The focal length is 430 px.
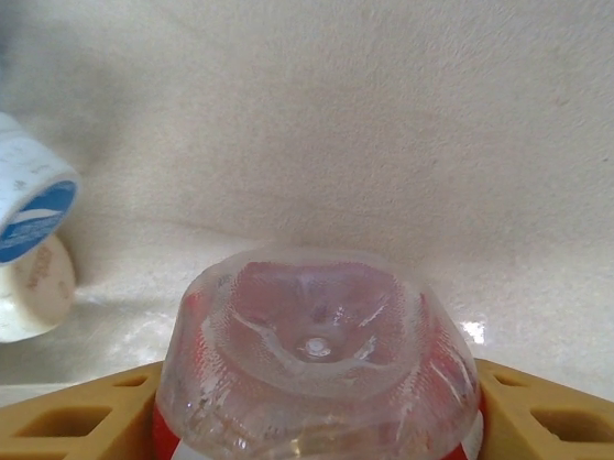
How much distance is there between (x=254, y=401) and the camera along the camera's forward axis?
0.064 metres

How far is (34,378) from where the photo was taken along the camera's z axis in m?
0.153

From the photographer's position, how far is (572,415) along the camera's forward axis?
0.230 ft

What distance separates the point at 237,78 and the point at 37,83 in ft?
0.196

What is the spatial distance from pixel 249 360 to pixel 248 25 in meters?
0.091

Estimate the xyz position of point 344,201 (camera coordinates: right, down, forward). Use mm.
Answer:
(11, -8, 128)

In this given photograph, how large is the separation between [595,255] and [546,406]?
75mm

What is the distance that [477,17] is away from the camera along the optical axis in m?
0.113

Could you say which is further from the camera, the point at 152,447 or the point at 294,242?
the point at 294,242

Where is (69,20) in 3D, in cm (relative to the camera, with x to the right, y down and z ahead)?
(-6.7, -5.9, 12.2)

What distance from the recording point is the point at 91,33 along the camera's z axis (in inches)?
4.83

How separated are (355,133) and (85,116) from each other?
8.0 centimetres

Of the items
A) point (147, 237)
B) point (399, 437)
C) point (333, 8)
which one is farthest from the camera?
point (147, 237)

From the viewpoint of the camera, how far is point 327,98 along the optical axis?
4.78 inches

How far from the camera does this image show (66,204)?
11.2 cm

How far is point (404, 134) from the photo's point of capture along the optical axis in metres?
0.122

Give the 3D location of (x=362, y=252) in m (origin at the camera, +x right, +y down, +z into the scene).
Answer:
(0.016, 0.007, 0.128)

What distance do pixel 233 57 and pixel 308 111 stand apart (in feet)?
0.084

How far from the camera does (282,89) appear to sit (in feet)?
0.400

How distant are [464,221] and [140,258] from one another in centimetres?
10.1

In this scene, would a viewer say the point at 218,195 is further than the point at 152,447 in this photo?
Yes

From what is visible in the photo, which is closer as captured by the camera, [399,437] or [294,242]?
[399,437]

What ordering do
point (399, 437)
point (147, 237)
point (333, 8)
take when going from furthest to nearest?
point (147, 237) > point (333, 8) > point (399, 437)
